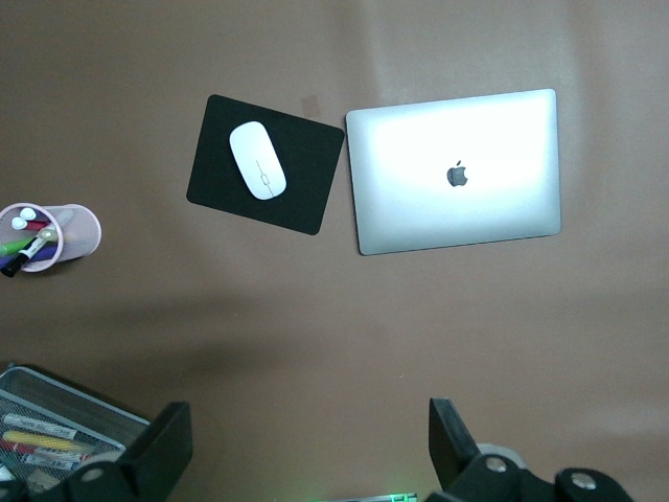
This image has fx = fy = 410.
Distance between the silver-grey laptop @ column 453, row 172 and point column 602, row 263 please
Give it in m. 0.271
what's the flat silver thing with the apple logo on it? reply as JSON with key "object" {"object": "laptop"}
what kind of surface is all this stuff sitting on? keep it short Plain brown, slightly shiny surface
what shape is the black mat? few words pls Rectangle with rounded corners
